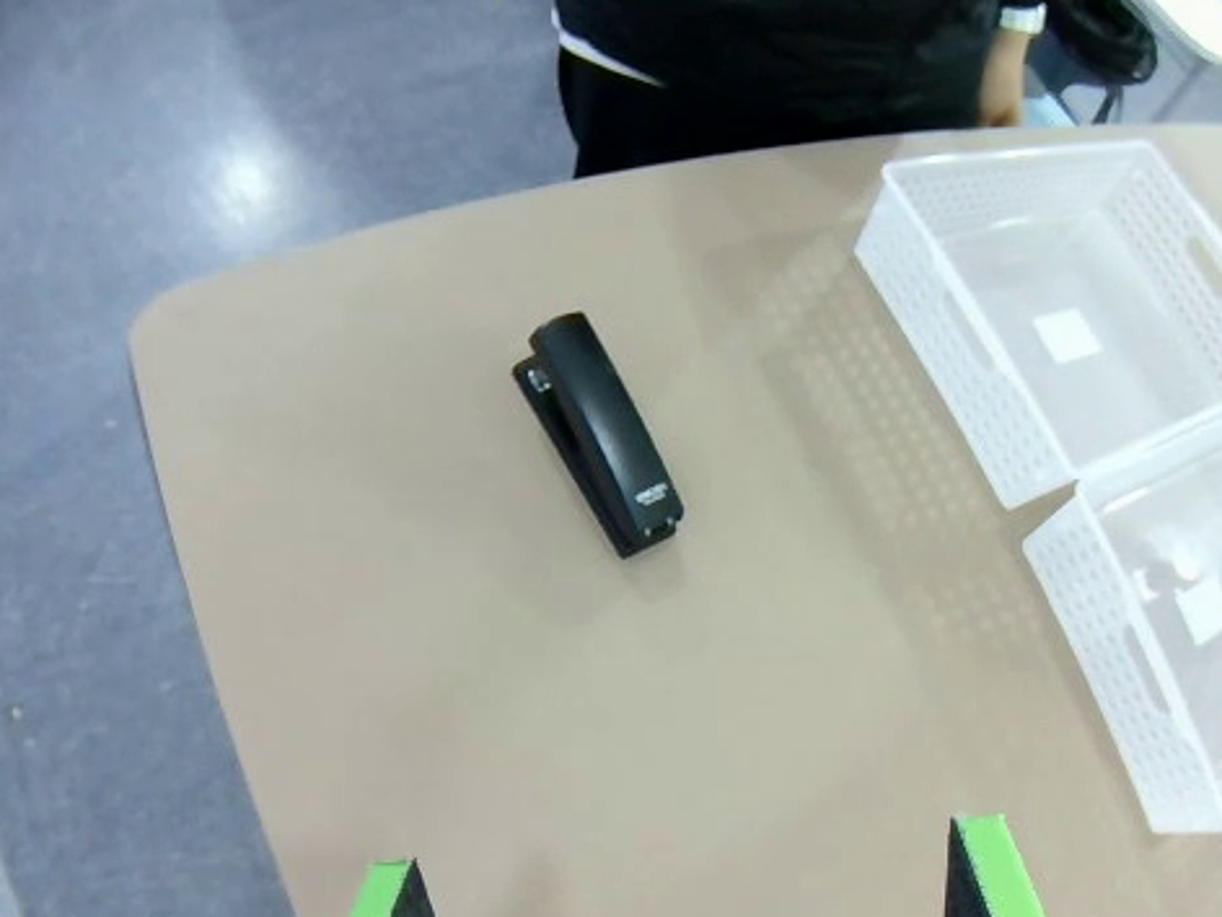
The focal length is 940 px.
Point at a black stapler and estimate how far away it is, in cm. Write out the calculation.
Location: (573, 387)
Edge pixels: (539, 326), (656, 543)
Apparent size = √((656 − 539)² + (543 − 326)²) = 247 px
Real size ≈ 11.9 cm
Distance = focal length × real size ÷ apparent size = 940 × 11.9 ÷ 247 = 45.3 cm
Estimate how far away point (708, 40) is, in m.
0.613
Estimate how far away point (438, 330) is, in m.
0.490
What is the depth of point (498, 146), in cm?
167.6
